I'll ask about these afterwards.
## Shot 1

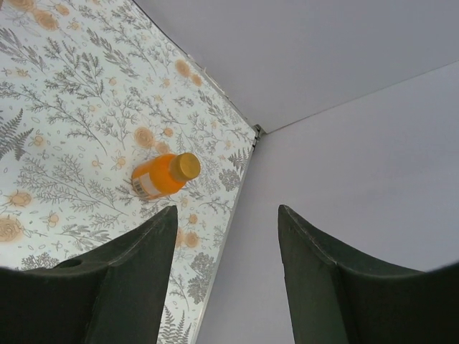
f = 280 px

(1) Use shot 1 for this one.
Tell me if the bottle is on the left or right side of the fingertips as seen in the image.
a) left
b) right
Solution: a)
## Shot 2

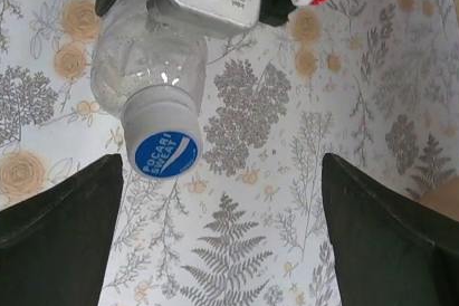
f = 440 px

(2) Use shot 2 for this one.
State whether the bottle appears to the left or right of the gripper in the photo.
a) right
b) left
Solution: b)
